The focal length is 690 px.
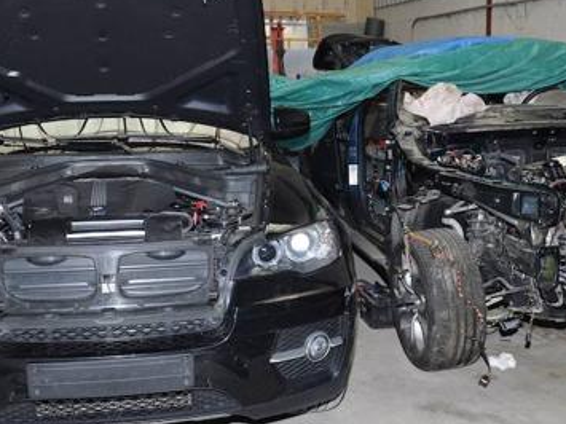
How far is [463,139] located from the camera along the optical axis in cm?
393

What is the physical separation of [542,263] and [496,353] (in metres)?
0.77

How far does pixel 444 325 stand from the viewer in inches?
133

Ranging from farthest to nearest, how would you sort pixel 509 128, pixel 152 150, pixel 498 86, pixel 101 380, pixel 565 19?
pixel 565 19
pixel 498 86
pixel 509 128
pixel 152 150
pixel 101 380

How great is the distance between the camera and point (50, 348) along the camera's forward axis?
7.37ft

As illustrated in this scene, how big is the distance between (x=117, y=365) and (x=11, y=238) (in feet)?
2.33

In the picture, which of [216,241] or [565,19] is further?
[565,19]

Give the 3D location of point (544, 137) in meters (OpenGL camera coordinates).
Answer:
(1.52, 0.43, -4.00)

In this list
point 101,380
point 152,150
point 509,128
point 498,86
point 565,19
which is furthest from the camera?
point 565,19

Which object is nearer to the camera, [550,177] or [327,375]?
[327,375]

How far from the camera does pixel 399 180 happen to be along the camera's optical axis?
13.6ft

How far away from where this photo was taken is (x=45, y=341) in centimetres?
226

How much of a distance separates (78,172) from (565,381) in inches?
101

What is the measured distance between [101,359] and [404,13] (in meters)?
11.0

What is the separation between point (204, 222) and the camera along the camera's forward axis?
2732 millimetres

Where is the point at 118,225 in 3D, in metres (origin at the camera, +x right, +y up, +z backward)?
(-0.61, -0.05, -2.58)

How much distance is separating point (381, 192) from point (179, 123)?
1.56 metres

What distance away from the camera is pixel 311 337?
244cm

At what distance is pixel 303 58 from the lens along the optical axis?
10.1 meters

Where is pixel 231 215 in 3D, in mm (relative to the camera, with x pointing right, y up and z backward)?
(-200, -15, -2730)

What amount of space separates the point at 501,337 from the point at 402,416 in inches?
47.6

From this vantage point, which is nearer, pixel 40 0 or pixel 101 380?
pixel 101 380

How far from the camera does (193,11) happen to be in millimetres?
3219
